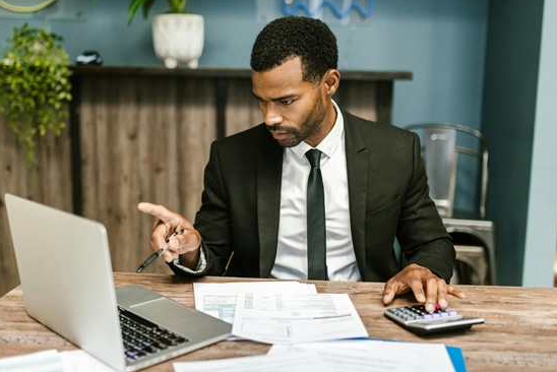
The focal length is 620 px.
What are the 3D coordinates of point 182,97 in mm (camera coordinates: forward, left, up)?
(2955, 461, 426)

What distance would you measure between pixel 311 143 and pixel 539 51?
1.47 meters

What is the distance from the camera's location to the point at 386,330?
1130 millimetres

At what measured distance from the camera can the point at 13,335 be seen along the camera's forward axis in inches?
42.7

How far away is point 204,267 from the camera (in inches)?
57.0

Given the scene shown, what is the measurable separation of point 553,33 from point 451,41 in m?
0.79

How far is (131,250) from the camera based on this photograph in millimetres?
3088

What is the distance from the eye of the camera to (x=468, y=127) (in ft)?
11.2

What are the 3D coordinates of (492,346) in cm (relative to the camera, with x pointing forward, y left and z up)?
(107, -37, -27)

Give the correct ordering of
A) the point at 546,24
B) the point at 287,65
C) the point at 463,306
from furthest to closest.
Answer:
the point at 546,24, the point at 287,65, the point at 463,306

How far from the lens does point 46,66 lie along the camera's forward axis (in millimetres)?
2789

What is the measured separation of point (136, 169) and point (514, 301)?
6.91ft

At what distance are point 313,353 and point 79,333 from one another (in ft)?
1.26

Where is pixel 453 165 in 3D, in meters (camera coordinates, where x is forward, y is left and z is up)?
(3.21, -0.90, 0.11)

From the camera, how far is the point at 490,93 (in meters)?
3.34

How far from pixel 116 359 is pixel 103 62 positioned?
8.94ft

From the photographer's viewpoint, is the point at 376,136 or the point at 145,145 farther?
the point at 145,145

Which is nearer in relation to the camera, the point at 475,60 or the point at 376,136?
the point at 376,136

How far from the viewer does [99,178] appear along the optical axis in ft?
9.90

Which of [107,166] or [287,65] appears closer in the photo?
[287,65]

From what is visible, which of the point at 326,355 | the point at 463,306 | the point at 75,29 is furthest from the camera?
the point at 75,29

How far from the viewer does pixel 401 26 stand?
3408 millimetres

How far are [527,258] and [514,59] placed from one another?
947mm
